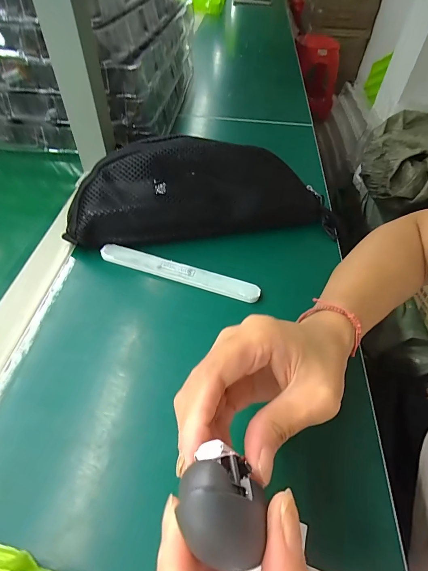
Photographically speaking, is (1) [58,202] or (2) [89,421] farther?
(1) [58,202]

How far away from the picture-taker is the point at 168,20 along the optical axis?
0.535 meters

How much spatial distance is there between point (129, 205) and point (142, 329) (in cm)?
12.8

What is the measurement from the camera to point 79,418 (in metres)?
0.239

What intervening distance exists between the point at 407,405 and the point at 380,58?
2.315m

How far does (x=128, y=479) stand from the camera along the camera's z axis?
8.40 inches

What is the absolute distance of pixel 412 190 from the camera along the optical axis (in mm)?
989

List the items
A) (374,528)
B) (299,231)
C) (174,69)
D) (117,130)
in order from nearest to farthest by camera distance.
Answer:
(374,528), (299,231), (117,130), (174,69)

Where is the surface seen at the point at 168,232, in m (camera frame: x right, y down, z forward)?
(-0.050, -0.058, 0.347)

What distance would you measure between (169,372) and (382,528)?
0.177 metres

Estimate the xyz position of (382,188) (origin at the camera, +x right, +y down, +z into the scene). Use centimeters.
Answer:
(55.0, -31.6, 103.4)

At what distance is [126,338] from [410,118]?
1.352m

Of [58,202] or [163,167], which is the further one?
[58,202]

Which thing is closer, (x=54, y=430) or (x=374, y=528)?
(x=374, y=528)

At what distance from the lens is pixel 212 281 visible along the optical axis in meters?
0.319

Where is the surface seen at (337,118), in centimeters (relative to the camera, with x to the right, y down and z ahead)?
(69.5, -94.0, 177.6)

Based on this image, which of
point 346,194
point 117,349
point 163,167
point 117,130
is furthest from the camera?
point 346,194

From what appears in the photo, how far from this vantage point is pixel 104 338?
0.283m

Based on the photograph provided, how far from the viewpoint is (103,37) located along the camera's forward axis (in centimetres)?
39.5

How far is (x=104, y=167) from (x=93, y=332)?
163mm

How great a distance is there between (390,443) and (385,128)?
1.058 m

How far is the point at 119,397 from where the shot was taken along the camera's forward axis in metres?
0.248

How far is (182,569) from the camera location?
102 millimetres
